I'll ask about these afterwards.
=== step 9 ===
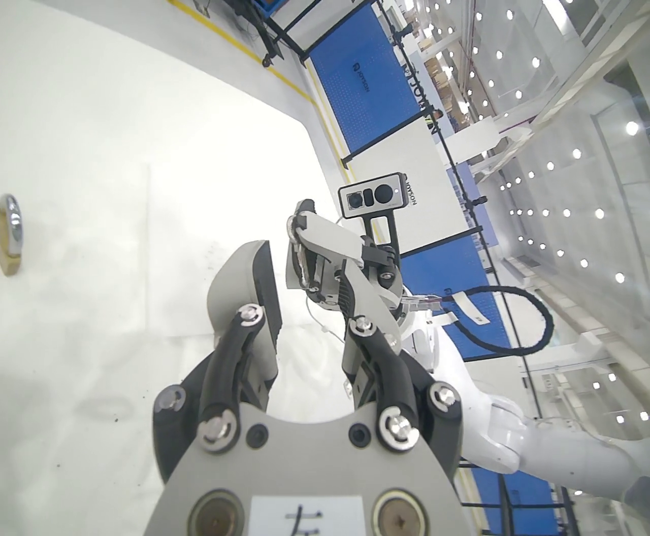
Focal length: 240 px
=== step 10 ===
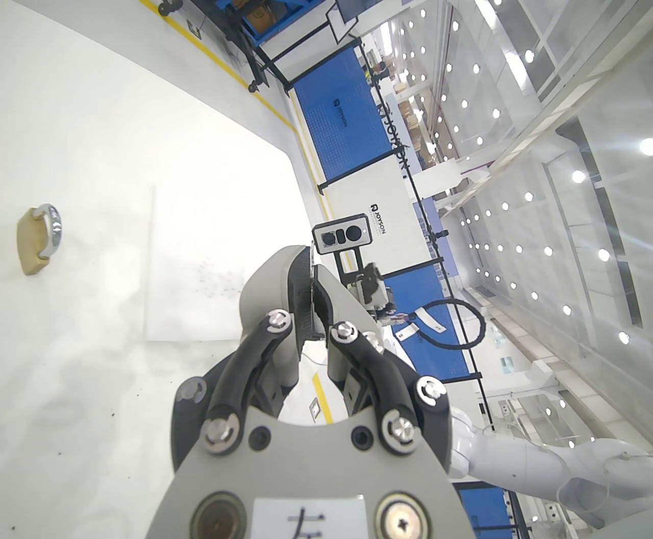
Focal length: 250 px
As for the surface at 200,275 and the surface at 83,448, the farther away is the surface at 200,275.
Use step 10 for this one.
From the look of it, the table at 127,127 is 29 cm from the camera.
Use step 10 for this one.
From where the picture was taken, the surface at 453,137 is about 512 cm away.
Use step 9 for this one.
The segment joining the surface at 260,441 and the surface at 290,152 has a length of 60 cm.
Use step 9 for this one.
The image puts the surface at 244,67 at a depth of 188 cm.
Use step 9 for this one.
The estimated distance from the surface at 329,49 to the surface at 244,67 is 173 cm.
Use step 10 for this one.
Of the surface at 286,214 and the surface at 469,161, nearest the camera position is the surface at 286,214.
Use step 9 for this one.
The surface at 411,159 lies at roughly 279 cm from the camera.
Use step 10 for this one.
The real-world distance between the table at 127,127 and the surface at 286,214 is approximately 39 cm.
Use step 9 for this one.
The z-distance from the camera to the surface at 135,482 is 19 cm.
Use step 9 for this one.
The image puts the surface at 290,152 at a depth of 57 cm.
